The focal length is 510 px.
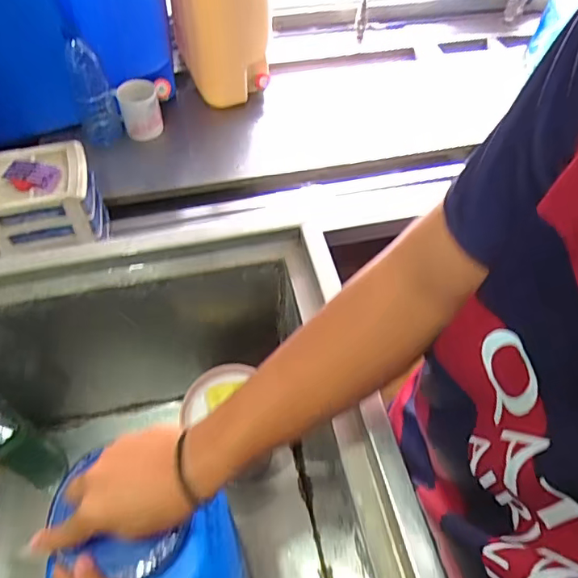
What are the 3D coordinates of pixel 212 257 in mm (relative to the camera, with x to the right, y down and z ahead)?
(-96, -41, 634)

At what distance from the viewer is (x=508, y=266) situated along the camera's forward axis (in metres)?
0.301

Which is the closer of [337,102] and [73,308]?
[73,308]

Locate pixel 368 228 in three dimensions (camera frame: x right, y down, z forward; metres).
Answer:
(0.152, -0.118, 0.964)

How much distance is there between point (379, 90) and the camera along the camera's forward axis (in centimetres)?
126.0

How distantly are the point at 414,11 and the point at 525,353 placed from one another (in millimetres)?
1300

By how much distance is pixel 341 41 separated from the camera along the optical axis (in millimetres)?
1293

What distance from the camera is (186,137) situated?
3.563ft

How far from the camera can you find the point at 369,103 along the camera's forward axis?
126.1 cm

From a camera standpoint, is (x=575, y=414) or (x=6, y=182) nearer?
(x=575, y=414)

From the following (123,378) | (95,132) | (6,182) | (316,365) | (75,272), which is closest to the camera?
(316,365)

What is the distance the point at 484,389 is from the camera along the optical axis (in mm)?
339

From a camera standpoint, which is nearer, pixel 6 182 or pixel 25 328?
pixel 25 328

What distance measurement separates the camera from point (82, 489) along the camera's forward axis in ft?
1.321

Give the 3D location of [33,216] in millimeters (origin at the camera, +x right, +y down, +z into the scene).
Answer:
(-400, -114, 786)

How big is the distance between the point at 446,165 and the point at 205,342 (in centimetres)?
61.7

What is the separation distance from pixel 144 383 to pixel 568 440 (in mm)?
745

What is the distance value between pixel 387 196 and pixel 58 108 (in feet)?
2.226

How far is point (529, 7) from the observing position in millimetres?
1351

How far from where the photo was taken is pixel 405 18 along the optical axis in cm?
130.3

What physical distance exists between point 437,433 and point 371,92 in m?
1.041

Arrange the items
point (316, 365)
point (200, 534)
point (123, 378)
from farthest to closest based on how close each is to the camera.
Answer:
1. point (123, 378)
2. point (200, 534)
3. point (316, 365)

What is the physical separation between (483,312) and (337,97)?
102.5cm
